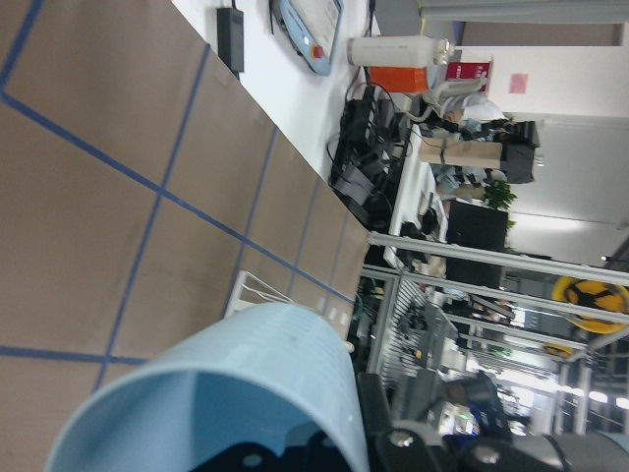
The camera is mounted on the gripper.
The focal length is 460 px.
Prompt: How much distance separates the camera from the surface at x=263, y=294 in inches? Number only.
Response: 37.8

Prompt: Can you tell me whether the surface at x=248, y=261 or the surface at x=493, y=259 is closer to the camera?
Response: surface at x=248, y=261

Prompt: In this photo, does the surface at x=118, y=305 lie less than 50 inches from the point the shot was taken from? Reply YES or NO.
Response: YES

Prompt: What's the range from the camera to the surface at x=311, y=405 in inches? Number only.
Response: 4.3

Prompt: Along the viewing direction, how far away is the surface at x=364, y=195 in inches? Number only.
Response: 56.1

